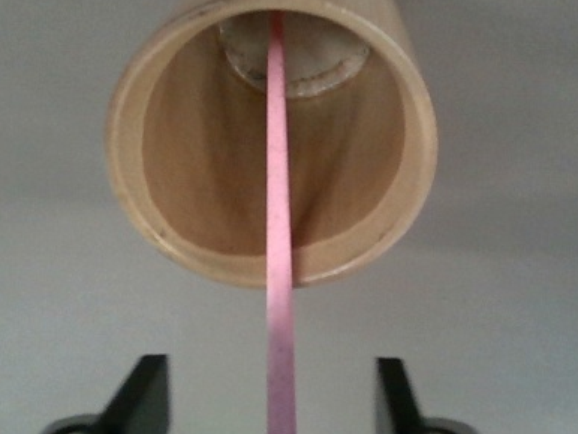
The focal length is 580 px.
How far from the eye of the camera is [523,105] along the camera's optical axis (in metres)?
0.258

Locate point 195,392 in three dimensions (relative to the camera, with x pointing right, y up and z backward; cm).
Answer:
(-6.1, -11.4, -39.0)

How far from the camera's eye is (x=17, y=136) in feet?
0.942

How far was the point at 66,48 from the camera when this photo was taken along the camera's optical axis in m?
0.259

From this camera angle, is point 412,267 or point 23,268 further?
point 23,268

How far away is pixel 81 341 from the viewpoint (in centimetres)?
36.9

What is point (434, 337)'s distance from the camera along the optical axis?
34.6 centimetres

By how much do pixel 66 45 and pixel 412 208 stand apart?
18.9 centimetres

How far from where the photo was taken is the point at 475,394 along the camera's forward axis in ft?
1.223

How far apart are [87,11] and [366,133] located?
140mm

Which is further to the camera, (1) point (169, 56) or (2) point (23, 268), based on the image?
(2) point (23, 268)

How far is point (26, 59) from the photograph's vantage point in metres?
0.263

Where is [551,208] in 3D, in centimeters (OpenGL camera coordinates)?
(13.3, 0.4, -28.8)

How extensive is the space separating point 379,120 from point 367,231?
4.7cm

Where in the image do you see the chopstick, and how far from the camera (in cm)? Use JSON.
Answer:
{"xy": [277, 264], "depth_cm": 15.3}

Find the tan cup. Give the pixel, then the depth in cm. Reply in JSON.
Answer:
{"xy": [340, 151], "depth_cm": 19.7}

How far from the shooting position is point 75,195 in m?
0.305

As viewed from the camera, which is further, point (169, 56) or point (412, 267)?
point (412, 267)
